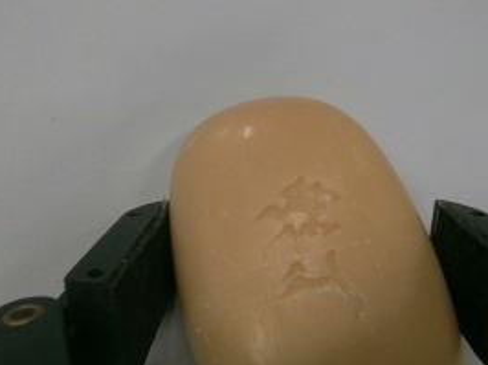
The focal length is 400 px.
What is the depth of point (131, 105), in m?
0.128
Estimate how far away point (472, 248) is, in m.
0.078
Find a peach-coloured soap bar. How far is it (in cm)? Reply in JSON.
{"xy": [323, 332], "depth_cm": 6.9}
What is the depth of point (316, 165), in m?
0.083
